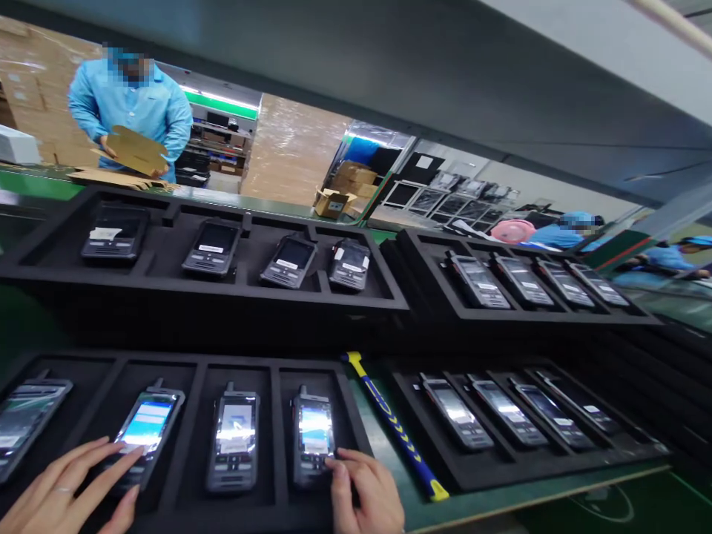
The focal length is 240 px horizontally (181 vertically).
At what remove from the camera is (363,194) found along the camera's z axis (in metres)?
3.71

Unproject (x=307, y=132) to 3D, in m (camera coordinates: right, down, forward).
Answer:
(-0.594, -2.255, 2.880)

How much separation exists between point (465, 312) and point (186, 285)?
0.37m

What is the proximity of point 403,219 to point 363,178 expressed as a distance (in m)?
2.40

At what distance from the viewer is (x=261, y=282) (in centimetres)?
28.8

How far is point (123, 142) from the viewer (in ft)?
2.73

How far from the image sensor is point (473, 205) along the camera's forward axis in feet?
17.12

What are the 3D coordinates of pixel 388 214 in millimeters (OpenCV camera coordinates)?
(184, -452, 1652)

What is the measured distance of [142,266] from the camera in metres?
0.21

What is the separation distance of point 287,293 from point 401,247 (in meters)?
0.28

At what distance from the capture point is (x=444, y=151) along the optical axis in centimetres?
573.3

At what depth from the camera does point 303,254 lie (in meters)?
0.35

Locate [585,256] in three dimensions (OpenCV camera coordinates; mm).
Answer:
(493, -35, 740)

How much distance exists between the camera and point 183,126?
101.1cm

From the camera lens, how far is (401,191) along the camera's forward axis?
4.29m

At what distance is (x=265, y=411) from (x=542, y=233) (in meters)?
3.61

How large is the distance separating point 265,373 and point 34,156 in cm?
162.9

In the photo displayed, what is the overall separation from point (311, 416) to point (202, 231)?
14.91 inches
